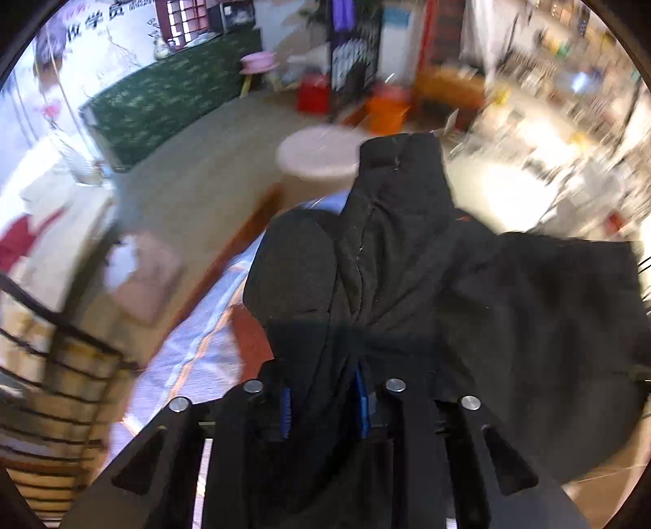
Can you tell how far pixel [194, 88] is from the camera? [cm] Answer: 151.9 cm
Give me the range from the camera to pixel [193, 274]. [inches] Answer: 36.8 in
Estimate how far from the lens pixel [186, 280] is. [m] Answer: 0.921 m
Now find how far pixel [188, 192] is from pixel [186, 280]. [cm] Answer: 61.6 cm
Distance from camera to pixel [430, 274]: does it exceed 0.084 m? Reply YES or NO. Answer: YES
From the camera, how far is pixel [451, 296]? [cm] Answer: 14.2 cm
